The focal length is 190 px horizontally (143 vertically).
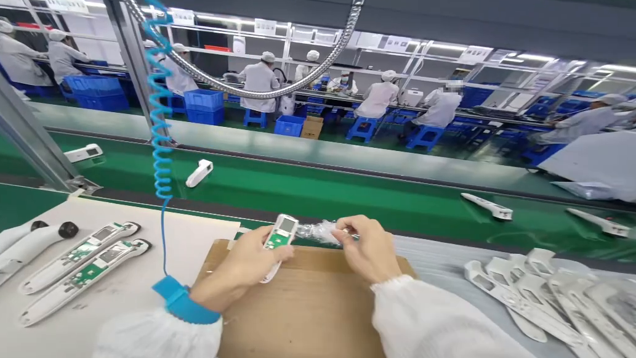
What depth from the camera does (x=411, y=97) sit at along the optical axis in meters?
3.465

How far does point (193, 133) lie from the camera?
859mm

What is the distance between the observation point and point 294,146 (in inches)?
56.19

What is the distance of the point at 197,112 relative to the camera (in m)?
2.672

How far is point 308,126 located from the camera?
3.165m

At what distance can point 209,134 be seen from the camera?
2.988ft

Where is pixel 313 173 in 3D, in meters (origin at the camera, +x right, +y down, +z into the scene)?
(-0.017, -0.023, 0.591)

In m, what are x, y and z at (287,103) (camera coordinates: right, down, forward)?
(-0.522, -1.633, 3.190)

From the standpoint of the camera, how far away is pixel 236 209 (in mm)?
380

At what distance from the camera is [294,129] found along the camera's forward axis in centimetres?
302.2

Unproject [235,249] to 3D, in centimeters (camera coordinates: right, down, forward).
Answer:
(-10.1, 11.7, 21.7)

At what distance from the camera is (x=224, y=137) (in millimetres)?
988
